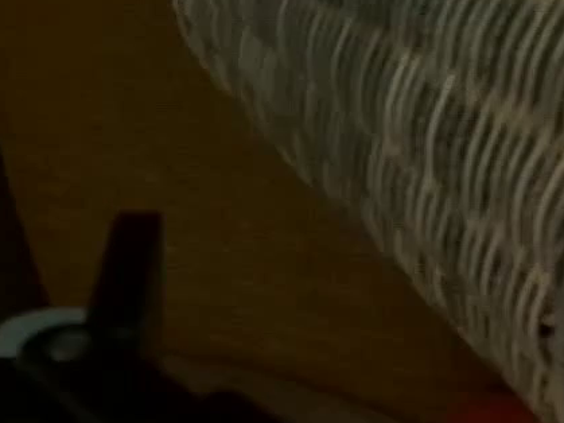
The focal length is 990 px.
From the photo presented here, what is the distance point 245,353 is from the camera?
31.83 inches

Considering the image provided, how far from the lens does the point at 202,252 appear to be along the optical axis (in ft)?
2.611

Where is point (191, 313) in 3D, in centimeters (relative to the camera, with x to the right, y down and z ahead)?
(-7.7, 8.5, 83.6)

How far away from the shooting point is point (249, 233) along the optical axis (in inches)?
29.44

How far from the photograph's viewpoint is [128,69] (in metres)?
0.771

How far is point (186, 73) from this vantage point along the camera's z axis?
727 millimetres

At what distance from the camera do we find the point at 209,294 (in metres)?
0.812

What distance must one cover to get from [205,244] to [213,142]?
9.6cm

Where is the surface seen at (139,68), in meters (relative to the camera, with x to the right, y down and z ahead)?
(-0.112, -0.112, 0.759)

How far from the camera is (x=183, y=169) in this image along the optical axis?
77.2 cm

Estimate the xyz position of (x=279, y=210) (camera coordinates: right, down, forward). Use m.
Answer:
(-0.003, -0.001, 0.719)

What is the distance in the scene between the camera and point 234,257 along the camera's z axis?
771mm

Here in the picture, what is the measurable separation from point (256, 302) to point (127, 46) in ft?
0.733

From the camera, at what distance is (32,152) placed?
0.910 m
